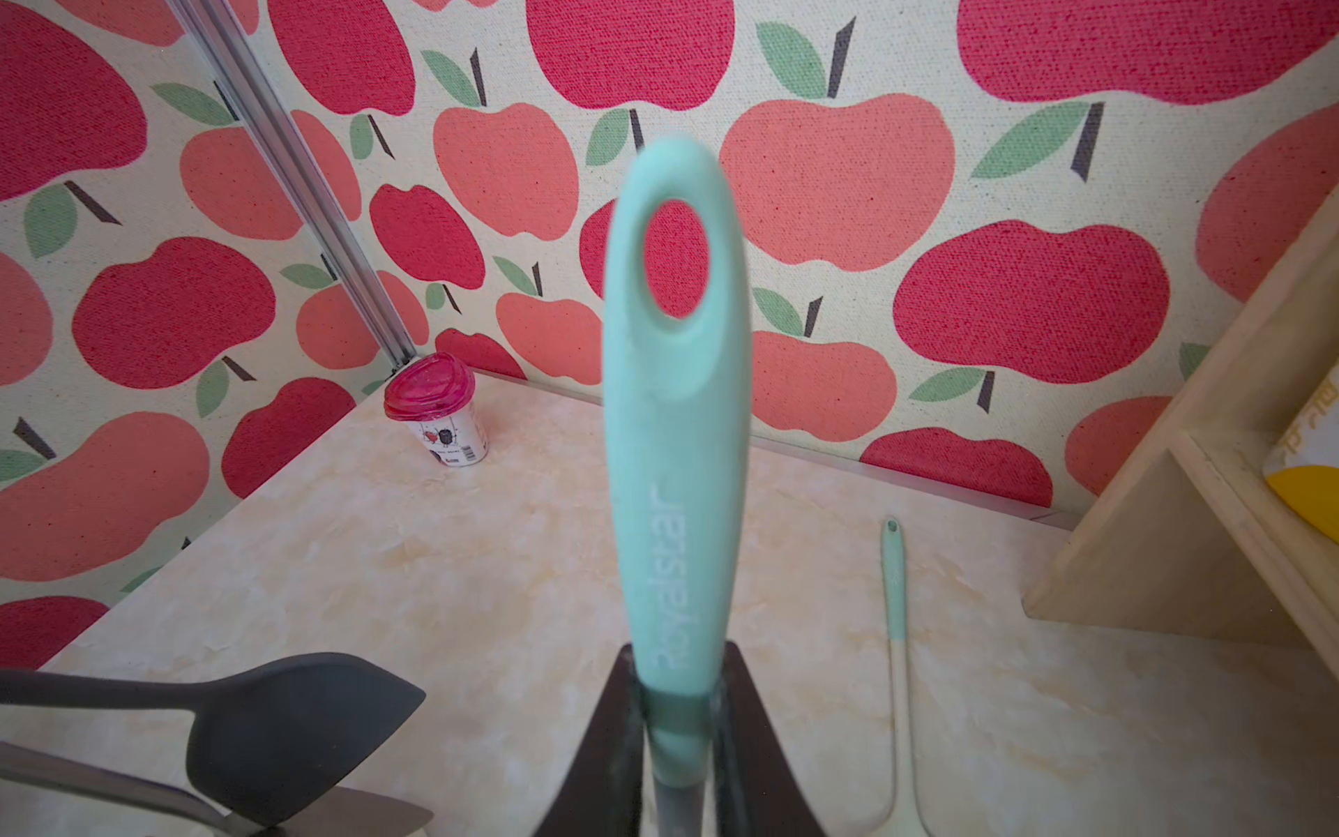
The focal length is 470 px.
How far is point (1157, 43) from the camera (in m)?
0.280
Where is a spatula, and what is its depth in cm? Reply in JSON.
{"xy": [295, 719], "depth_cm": 24.8}
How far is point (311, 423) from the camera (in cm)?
70.8
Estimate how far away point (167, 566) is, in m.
0.524
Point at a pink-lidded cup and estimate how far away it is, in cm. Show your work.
Location: (429, 393)
Edge pixels: (420, 439), (474, 377)
Size in pixels = sqrt((474 - 420)**2 + (439 - 377)**2) = 82 px
Actual size ~ 9.1 cm
Distance = focal length * actual size / size in pixels = 470 * 9.1 / 82 = 52.2 cm
